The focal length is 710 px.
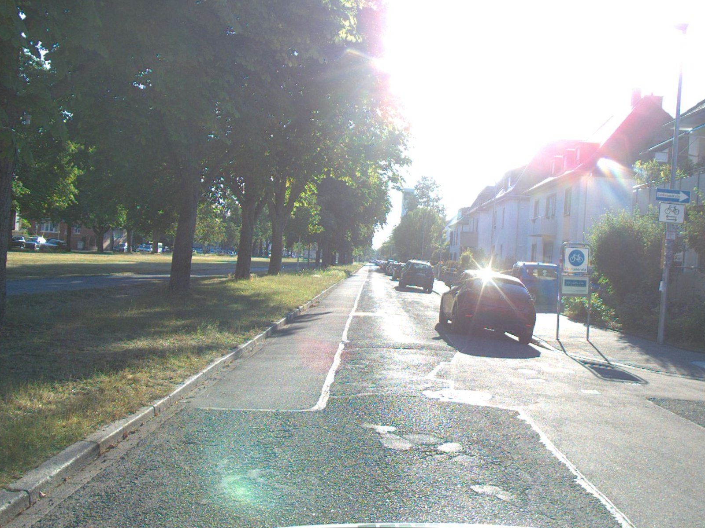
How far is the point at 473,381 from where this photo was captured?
364 inches

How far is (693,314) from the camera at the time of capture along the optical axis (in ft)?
53.5

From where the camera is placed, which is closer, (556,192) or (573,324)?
(573,324)

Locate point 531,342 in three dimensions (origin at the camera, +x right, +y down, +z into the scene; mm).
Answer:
(4061, 1712, 16017)

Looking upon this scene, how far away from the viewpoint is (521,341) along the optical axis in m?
16.2

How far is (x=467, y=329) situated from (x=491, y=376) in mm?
7498

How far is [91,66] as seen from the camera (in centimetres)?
1061

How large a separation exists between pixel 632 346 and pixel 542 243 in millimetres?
33973

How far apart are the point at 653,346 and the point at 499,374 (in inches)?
286

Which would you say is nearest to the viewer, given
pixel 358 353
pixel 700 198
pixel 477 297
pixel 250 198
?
pixel 358 353

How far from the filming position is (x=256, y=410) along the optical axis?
7.39 meters

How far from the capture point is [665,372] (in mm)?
12616

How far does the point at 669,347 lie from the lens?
50.8 feet

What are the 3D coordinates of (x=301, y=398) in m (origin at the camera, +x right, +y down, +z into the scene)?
(-0.57, 1.44, 8.00)

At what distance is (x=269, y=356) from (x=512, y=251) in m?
51.1

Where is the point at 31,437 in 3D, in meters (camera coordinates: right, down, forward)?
(-2.44, 1.26, 5.51)

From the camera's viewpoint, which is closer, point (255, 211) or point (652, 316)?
point (652, 316)

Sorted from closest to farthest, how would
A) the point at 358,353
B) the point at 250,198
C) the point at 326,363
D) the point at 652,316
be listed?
1. the point at 326,363
2. the point at 358,353
3. the point at 652,316
4. the point at 250,198

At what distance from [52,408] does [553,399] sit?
17.4ft

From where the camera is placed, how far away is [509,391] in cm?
869

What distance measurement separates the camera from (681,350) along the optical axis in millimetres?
14986

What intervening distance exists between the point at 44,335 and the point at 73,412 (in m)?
4.09
